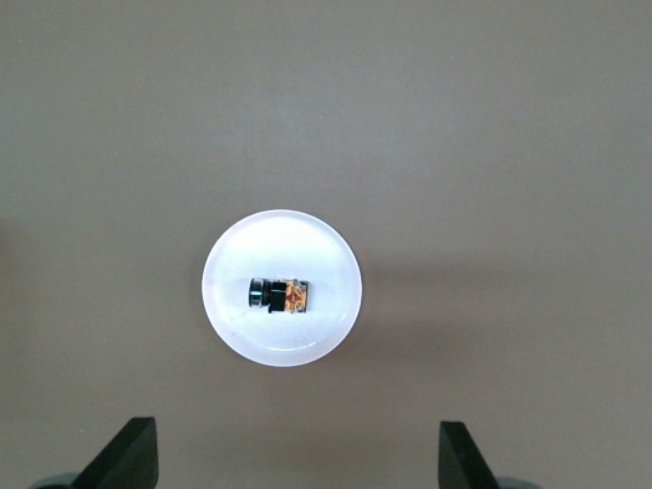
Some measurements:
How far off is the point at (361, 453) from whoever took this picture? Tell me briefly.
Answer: Relative to the camera, the point at (361, 453) sits at a depth of 59.3 cm.
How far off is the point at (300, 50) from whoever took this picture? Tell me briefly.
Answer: Relative to the camera, the point at (300, 50) sits at a depth of 54.8 cm.
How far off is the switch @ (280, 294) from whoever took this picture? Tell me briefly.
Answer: Relative to the camera, the switch @ (280, 294) sits at a depth of 54.6 cm.
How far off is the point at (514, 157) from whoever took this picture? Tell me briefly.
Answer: Relative to the camera, the point at (514, 157) sits at a depth of 55.2 cm.
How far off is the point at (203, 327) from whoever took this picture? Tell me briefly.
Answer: Relative to the camera, the point at (203, 327) sits at a depth of 58.5 cm.
